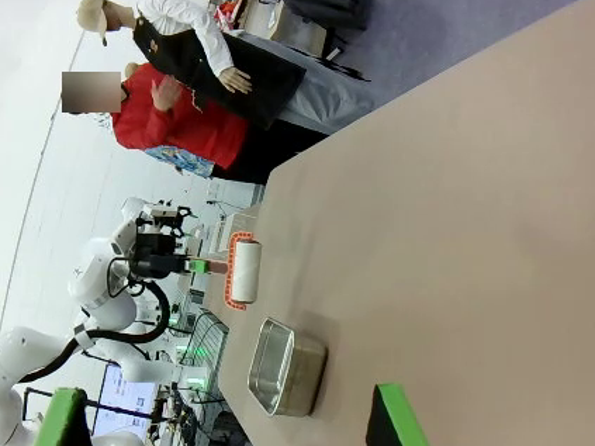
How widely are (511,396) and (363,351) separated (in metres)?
0.265

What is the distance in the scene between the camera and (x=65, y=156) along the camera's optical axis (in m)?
4.253

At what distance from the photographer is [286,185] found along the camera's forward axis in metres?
1.172

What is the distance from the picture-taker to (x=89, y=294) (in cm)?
96.0

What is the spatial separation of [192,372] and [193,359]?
476 mm

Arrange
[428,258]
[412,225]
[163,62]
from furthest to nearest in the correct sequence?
[163,62], [412,225], [428,258]

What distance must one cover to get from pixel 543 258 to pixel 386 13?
3346 millimetres

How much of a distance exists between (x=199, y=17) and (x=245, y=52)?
23.3 centimetres

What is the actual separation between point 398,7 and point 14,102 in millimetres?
3398

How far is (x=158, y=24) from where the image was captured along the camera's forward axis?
1.867m

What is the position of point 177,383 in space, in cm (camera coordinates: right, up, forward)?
(-53.2, -72.2, 216.5)

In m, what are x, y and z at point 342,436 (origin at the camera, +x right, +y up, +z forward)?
(0.059, -0.255, 0.574)

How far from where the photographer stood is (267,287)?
1.089m

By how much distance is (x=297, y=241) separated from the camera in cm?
97.7

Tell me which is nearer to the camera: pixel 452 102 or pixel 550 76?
pixel 550 76

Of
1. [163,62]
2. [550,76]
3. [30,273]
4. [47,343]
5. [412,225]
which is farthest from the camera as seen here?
[30,273]

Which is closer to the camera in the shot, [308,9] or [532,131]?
[532,131]

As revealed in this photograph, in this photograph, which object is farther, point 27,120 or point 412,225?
point 27,120

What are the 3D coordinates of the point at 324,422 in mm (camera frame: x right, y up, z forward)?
(39, -262, 636)

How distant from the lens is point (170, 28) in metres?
1.864

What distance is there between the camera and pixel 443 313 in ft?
1.556

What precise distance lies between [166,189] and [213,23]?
297.6cm

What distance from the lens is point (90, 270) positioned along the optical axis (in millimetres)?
957
